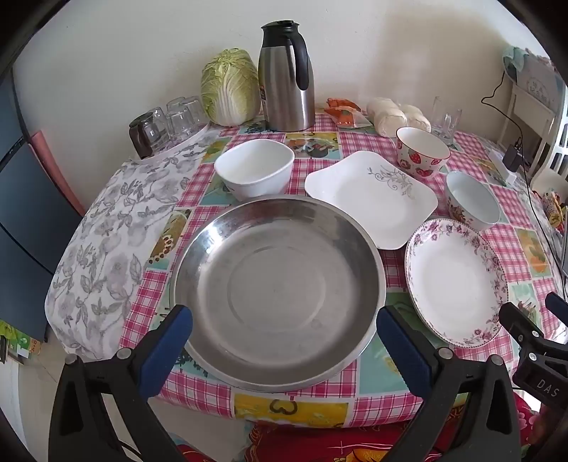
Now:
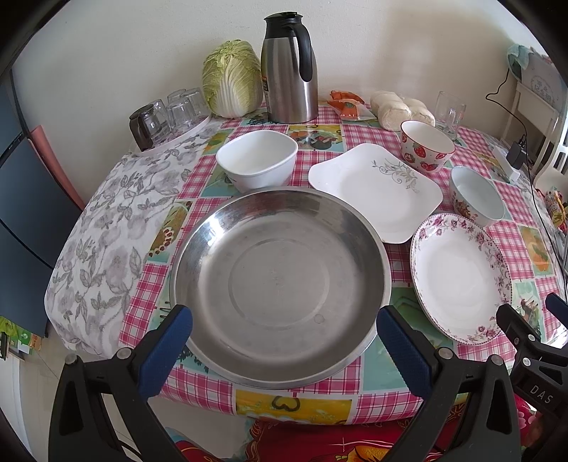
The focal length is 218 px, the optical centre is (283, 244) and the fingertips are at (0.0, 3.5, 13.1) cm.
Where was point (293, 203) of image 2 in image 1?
[290, 211]
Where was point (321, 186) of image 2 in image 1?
[318, 194]
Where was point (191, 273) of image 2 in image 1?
[190, 280]
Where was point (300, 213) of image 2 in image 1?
[296, 220]
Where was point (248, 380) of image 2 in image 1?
[246, 384]
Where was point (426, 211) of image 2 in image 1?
[421, 217]
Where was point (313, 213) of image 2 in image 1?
[309, 221]
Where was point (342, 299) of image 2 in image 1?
[338, 305]
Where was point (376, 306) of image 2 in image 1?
[371, 311]
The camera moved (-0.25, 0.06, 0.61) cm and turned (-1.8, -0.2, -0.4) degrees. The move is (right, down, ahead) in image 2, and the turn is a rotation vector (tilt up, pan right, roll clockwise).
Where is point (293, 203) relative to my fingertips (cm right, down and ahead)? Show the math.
Match in image 1: (290, 211)
Lens distortion: small
Corrected for the turn = (290, 211) rotated by (1.8, 0.2, 0.4) degrees = (291, 204)
Parallax in x = 291 - 293 = -2 px, too small to triangulate
Depth by eye: about 28.3 cm
Right of the camera = (x - centre x) * depth / focal length = (293 - 283) * 28.3 / 218 = 1.3 cm
Down from the camera = (y - centre y) * depth / focal length = (203 - 244) * 28.3 / 218 = -5.3 cm
Offset = (right, down, depth) - fingertips = (1.3, -5.3, 28.3) - (0.0, 3.5, 13.1) = (1.3, -8.8, 15.2) cm
Is that point where the fingertips would close? no
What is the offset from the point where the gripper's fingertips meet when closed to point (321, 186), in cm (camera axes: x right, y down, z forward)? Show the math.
Match in image 1: (318, 194)
Lens distortion: small
Corrected for the turn = (318, 194) rotated by (1.8, 0.2, 0.4) degrees = (319, 187)
Parallax in x = 319 - 321 = -2 px, too small to triangulate
Depth by eye: about 28.7 cm
Right of the camera: about 5.3 cm
Down from the camera: about -7.9 cm
Offset = (right, down, depth) - fingertips = (5.3, -7.9, 28.7) - (0.0, 3.5, 13.1) = (5.3, -11.4, 15.6) cm
Is that point where the fingertips would close? no
